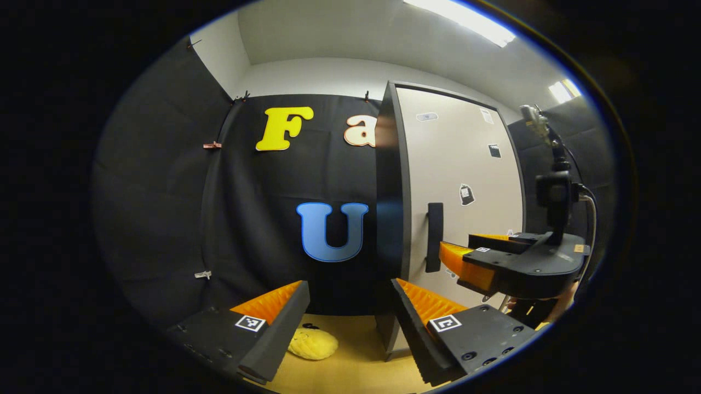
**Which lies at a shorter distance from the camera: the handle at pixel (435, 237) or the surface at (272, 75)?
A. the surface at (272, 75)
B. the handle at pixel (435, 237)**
B

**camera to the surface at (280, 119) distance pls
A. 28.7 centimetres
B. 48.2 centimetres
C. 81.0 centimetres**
C

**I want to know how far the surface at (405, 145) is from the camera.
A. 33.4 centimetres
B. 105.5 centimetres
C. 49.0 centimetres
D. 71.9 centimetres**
A

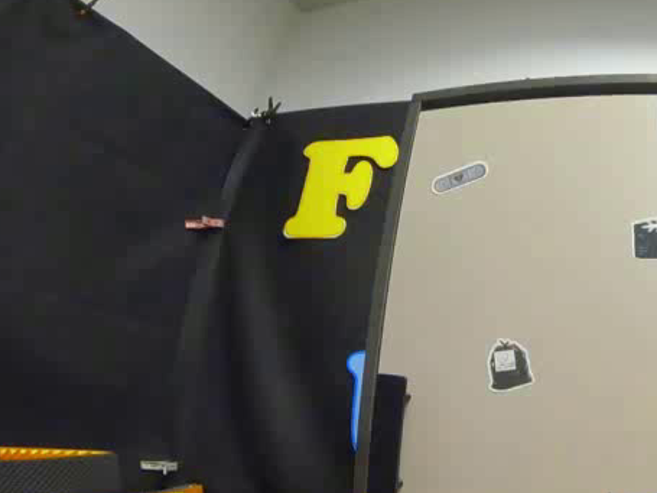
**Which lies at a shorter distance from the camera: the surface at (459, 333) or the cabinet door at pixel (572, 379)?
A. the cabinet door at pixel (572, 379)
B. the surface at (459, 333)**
A

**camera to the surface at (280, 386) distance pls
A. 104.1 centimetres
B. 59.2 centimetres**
A

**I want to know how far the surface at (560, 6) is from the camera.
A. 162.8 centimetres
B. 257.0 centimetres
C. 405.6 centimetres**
A

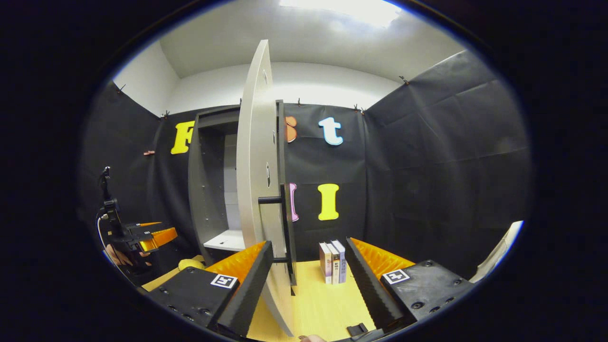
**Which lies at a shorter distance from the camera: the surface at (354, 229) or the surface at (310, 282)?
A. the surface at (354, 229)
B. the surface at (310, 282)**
B

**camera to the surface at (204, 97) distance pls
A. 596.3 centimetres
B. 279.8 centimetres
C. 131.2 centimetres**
C

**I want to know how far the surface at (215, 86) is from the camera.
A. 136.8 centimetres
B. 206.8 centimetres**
A

